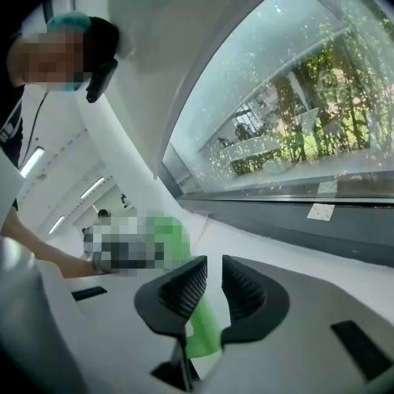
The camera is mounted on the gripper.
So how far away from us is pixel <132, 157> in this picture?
Approx. 62.9 cm.

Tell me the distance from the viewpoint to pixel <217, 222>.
Approx. 44.3 cm.

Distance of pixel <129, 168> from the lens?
Approx. 62.8 cm.

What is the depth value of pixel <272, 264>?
Approx. 16.4 cm.

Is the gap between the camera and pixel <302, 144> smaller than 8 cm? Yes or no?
No.

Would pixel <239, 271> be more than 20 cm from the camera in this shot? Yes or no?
No.

